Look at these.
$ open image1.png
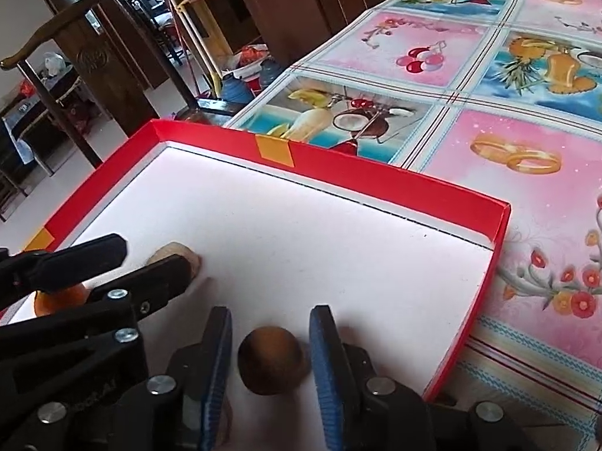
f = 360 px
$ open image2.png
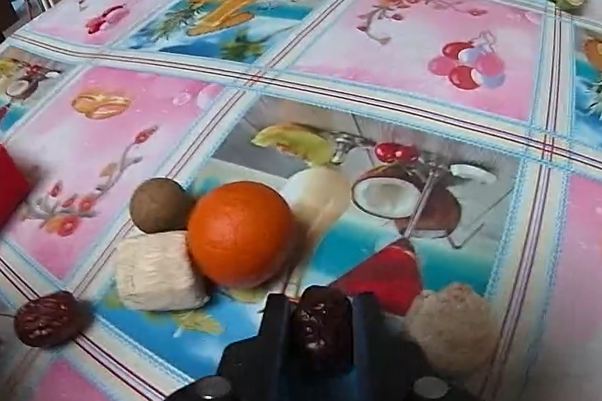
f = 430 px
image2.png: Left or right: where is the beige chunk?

Left.

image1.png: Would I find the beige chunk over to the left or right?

Left.

